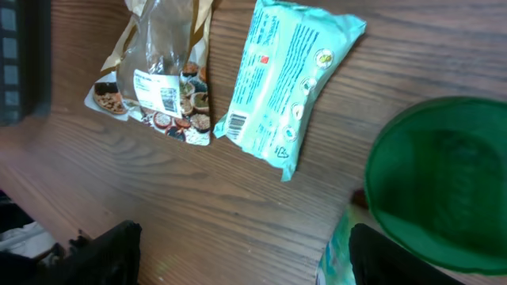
How far are the tips of the gripper jaws from the teal packet near (302, 39)?
12.9 cm.

